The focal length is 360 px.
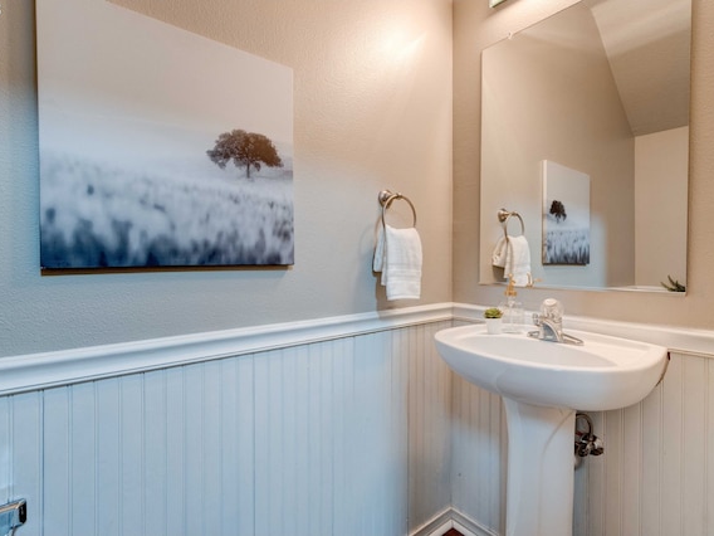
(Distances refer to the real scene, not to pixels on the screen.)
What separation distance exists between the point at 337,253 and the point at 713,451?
119 cm

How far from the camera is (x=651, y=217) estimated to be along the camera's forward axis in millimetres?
1113

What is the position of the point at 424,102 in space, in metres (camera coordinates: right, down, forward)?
(0.28, -0.68, 1.49)

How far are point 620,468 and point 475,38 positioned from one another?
1690mm

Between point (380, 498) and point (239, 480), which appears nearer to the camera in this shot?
point (239, 480)

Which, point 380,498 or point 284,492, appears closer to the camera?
point 284,492

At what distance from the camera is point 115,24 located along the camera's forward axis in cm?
80

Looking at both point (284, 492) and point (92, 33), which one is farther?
point (284, 492)

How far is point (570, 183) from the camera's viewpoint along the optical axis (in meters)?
1.33

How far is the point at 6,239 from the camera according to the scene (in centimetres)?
71

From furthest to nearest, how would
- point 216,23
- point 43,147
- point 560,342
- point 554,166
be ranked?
point 554,166, point 560,342, point 216,23, point 43,147

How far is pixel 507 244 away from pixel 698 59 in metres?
0.74

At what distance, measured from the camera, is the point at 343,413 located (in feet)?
4.11

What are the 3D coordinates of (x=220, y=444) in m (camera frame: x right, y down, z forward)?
(-0.38, 0.49, 0.98)

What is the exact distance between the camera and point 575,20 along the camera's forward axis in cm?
129

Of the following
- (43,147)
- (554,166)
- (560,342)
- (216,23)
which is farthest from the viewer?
(554,166)

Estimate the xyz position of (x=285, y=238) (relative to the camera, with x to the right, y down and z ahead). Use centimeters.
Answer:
(-22, -9, 108)

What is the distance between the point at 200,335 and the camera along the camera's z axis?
0.94 meters

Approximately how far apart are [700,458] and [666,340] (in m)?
0.32

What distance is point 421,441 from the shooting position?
4.95 feet

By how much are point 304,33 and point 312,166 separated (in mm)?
418

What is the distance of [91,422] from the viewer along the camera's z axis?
2.62 feet

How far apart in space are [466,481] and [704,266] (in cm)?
119
